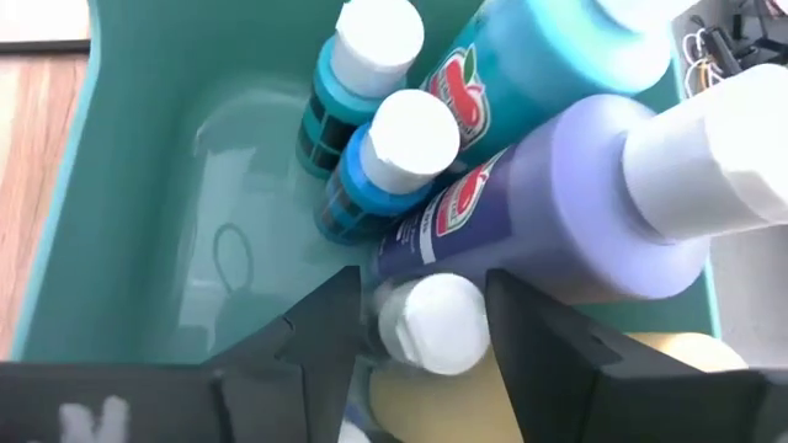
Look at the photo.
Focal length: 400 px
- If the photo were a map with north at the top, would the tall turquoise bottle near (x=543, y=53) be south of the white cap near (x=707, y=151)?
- no
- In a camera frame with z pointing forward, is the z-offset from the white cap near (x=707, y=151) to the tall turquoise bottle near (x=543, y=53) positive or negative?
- positive
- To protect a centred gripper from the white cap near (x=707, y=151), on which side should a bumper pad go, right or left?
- right
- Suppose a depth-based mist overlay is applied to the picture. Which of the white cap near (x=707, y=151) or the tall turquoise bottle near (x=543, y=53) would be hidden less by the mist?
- the white cap
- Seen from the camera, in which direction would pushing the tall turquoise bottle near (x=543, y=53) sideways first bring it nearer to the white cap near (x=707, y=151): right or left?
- right
